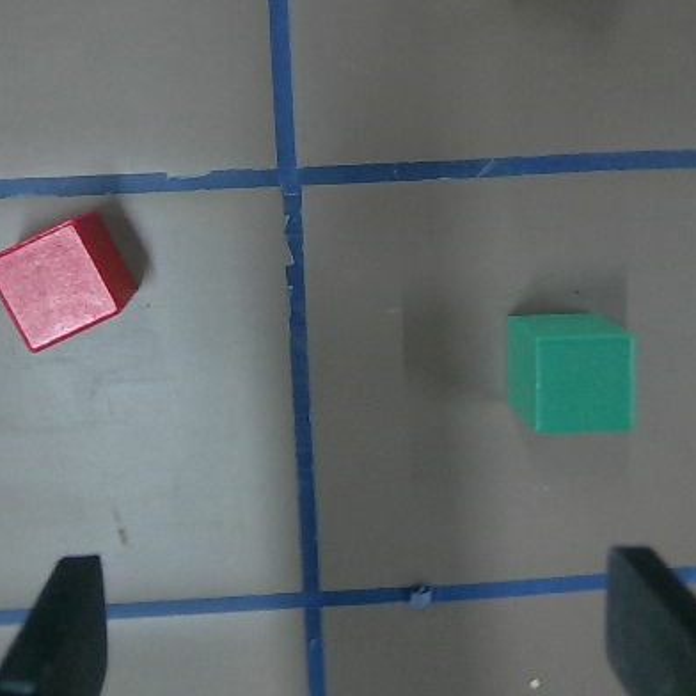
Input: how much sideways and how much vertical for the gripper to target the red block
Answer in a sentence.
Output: Aiming the tool tip at the red block without moving forward requires 4.4 in left and 1.3 in up.
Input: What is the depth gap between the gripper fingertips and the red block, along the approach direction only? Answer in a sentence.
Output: The fingertips would come level with the red block after a forward move of 8.4 in.
